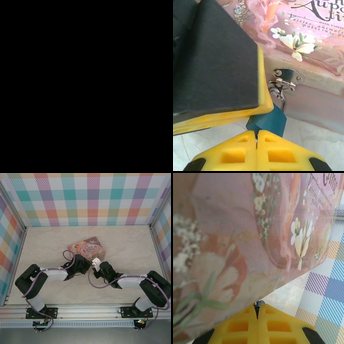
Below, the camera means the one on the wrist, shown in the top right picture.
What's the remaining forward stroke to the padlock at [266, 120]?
0.7 centimeters
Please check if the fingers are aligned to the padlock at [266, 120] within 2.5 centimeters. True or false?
True
